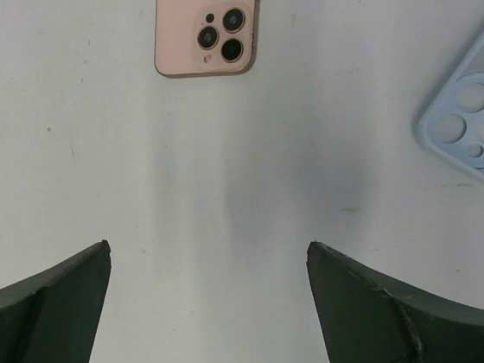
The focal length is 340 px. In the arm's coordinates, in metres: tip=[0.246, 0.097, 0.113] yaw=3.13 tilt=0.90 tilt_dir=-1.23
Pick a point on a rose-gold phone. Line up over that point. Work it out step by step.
Rose-gold phone: at (204, 36)
Where the gripper would land: (265, 226)
Error right in the picture ~ -0.037 m
Error up in the picture ~ 0.129 m
Picture right, in the arm's axes = (cos(yaw), sin(yaw)) = (cos(3.13), sin(3.13)) = (-1.000, 0.012)
Picture up, in the arm's axes = (-sin(yaw), cos(yaw)) = (-0.012, -1.000)
Move = error right * picture right + error up * picture up = -0.037 * (-1.000, 0.012) + 0.129 * (-0.012, -1.000) = (0.035, -0.129) m
Target = tip + move = (0.246, 0.097) + (0.035, -0.129) = (0.281, -0.032) m
Distance to move = sqrt(0.035**2 + (-0.129)**2) = 0.134 m
Lined up before the move (within 0.02 m)? 0.134 >= 0.02, so no
